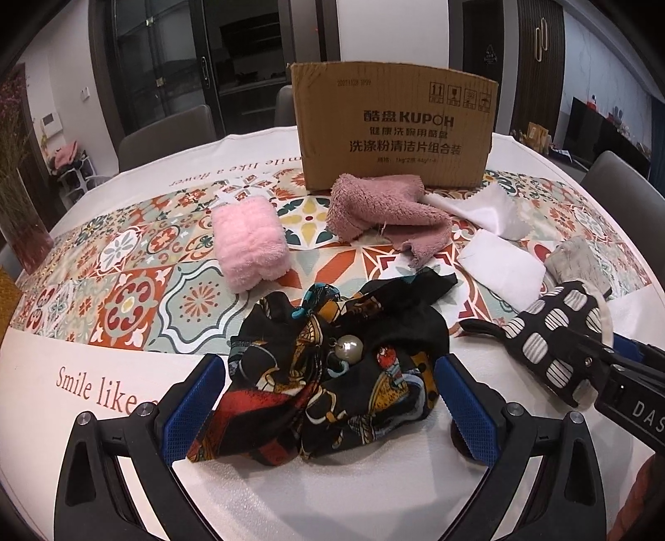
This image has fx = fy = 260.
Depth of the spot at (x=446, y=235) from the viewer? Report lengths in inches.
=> 8.3in
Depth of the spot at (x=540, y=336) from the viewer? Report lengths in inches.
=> 4.7in
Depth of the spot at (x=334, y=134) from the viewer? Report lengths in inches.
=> 9.1in
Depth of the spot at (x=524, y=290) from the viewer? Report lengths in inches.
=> 6.7in
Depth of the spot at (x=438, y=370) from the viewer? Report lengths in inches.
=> 4.1in
